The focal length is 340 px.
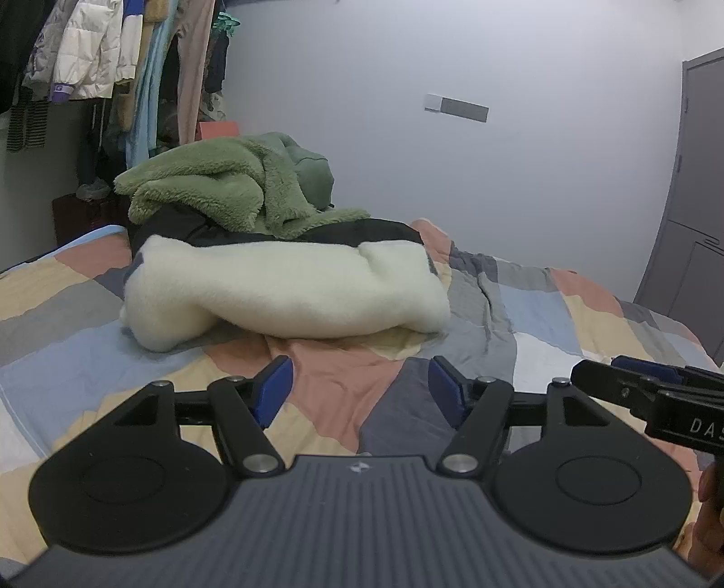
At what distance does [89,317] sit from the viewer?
398 mm

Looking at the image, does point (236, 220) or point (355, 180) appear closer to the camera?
point (236, 220)

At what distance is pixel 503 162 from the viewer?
164.3 centimetres

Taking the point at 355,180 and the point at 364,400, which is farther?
the point at 355,180

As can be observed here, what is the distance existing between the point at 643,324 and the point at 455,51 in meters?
1.60

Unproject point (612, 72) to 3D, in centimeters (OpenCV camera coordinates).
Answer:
(139.4, -122.3, 125.0)

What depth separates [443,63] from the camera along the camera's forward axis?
1521 mm

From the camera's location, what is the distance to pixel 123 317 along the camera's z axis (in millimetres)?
400

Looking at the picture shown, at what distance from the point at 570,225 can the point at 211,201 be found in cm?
179.3

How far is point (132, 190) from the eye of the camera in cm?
60.4

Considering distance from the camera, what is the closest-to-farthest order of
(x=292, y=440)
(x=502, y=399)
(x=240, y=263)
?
1. (x=502, y=399)
2. (x=292, y=440)
3. (x=240, y=263)

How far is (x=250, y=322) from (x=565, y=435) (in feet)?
1.32

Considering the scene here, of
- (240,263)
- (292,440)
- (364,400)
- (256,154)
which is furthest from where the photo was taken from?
(256,154)

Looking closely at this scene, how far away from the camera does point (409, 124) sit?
1698 mm

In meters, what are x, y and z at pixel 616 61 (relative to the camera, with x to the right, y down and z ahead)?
(1.428, -1.295, 1.213)

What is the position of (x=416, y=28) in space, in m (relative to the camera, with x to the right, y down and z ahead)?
(0.280, -1.433, 1.473)

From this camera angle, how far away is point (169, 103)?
1.32 meters

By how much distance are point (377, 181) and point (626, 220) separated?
4.898ft

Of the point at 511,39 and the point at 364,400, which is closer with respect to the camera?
the point at 364,400

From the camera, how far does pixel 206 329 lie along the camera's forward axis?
0.41 metres

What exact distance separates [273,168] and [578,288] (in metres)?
0.83

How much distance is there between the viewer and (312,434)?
312mm

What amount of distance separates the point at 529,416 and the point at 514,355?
0.43 metres
